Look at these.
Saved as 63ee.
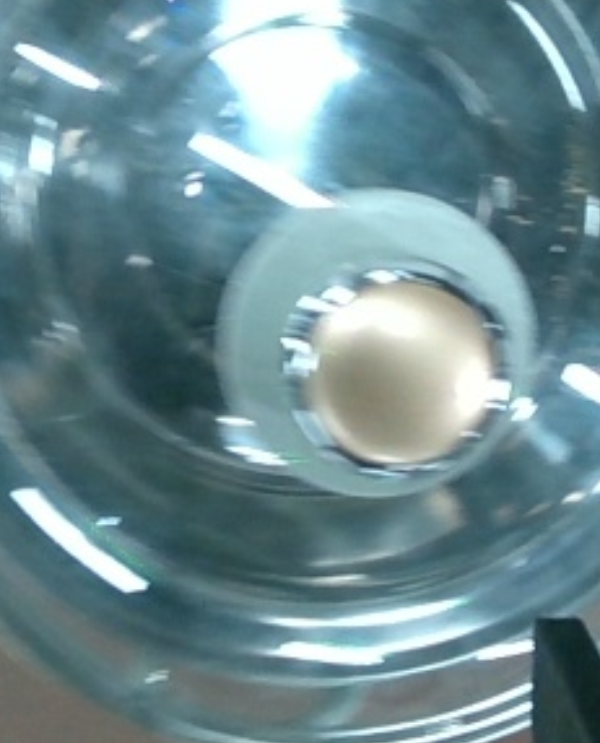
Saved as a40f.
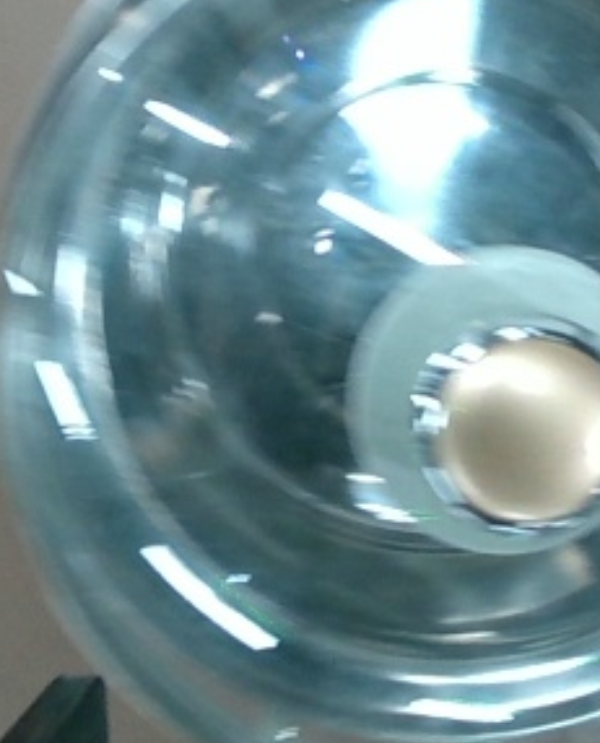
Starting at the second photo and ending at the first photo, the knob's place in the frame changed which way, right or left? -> Left.
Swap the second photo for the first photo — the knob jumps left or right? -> Left.
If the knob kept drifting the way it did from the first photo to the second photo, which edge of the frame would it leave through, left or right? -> Right.
